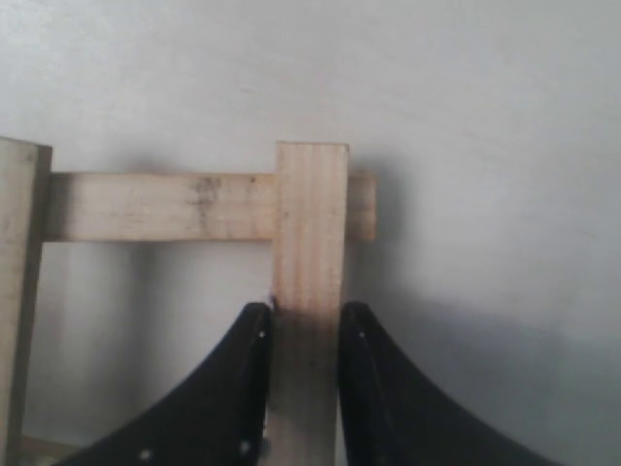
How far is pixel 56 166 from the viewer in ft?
0.47

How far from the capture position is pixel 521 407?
0.14 m

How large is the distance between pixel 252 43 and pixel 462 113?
6.0cm

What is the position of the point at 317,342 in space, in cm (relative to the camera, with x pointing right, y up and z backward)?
(0.2, -2.5, -9.5)

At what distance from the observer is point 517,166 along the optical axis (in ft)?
0.42

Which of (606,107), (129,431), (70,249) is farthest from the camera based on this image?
(70,249)

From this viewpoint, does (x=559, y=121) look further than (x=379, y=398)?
Yes

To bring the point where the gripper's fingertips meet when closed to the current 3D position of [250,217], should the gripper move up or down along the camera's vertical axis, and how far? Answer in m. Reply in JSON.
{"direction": "up", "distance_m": 0.031}

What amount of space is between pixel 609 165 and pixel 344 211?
74 mm

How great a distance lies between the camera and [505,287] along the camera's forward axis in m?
0.13

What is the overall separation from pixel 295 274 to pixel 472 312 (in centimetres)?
6.0

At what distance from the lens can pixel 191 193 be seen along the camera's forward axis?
4.29 inches

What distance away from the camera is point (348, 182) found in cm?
11.2

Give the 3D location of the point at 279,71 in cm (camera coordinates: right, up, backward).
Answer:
(-0.8, 3.9, -13.2)

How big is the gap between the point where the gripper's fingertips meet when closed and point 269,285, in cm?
2.6

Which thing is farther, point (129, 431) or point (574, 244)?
point (574, 244)

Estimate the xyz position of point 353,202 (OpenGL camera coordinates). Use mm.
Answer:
(10, 3, -112)

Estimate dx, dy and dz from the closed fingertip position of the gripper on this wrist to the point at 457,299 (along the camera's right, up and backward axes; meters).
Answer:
(0.043, 0.008, -0.016)

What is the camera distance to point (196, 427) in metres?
0.07

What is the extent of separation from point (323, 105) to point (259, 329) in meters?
0.07

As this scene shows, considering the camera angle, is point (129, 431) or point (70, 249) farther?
point (70, 249)

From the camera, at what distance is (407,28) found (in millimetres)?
127

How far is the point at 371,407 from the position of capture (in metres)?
0.07

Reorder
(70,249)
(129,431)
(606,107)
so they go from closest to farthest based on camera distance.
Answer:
(129,431), (606,107), (70,249)

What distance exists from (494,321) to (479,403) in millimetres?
25

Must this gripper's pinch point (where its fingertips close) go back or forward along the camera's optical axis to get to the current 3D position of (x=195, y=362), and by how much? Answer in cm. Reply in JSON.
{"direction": "forward", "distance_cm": 2.9}
